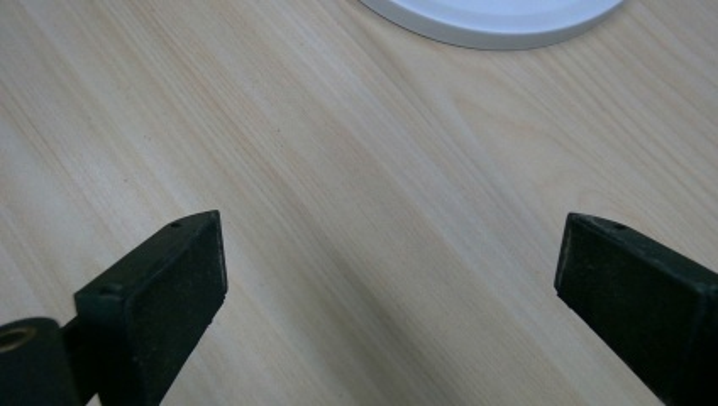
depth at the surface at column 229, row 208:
160 mm.
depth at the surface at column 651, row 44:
198 mm.
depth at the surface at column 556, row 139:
180 mm.
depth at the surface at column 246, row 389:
144 mm.
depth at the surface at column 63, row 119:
163 mm.
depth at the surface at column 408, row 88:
180 mm.
